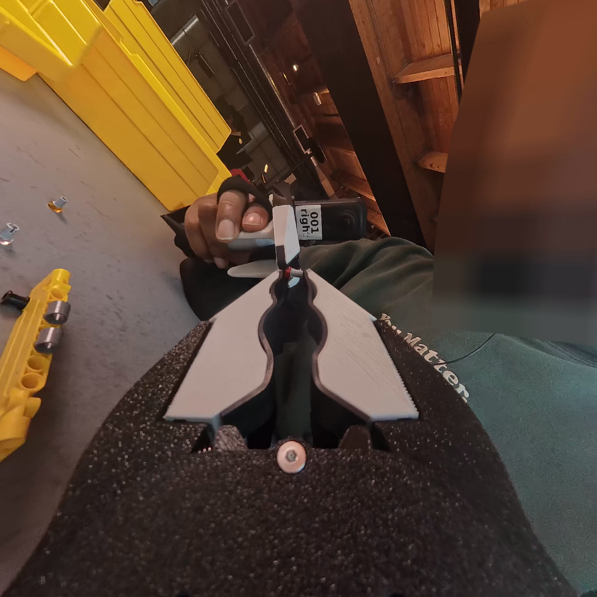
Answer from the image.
Q: Which is farther out, the point at 429,63 or the point at 591,572? Answer in JSON.
A: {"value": "point at 429,63"}
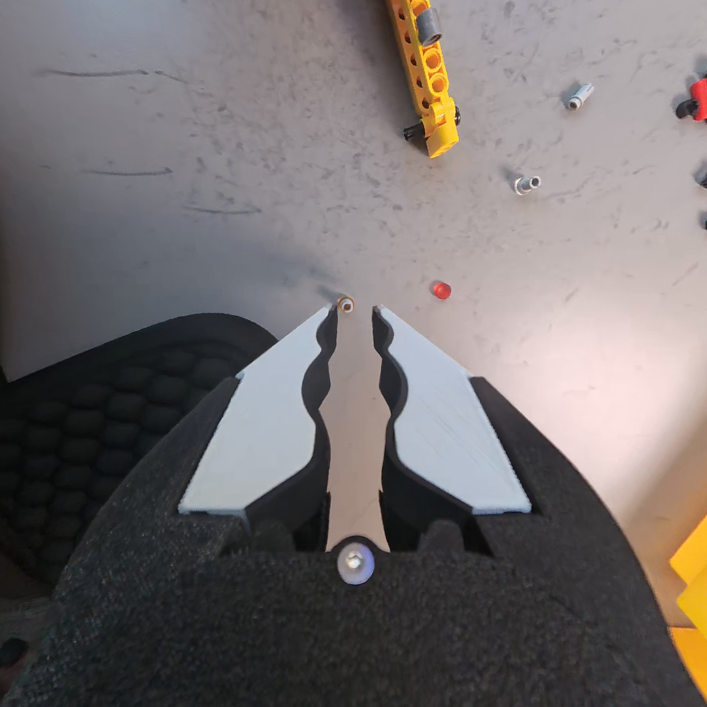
Q: Which is farther out, the point at 77,407 or the point at 642,427? Answer in JSON.
A: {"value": "point at 642,427"}
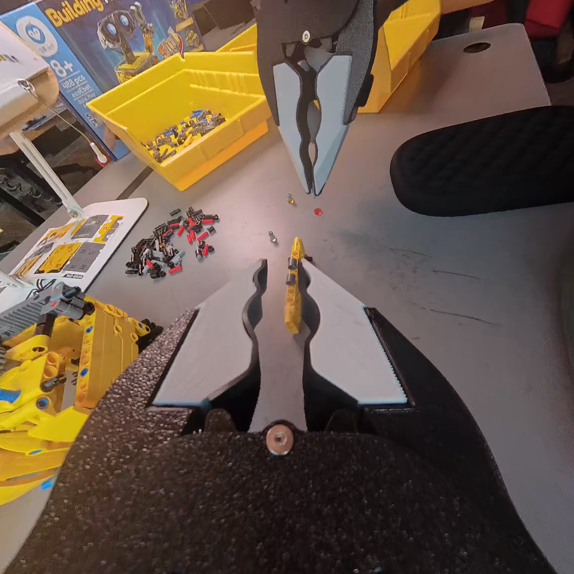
Q: Which is farther out, the point at 370,257 or the point at 269,489? Answer in JSON.
A: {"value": "point at 370,257"}
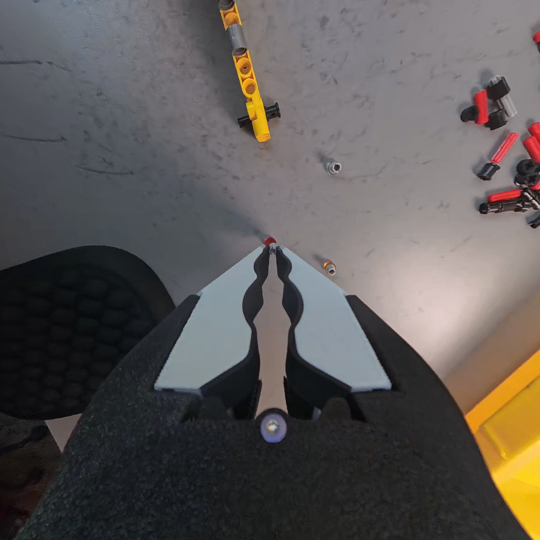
Q: Which is farther out, the point at 47,58 or the point at 296,381? Answer in JSON.
A: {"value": "point at 47,58"}
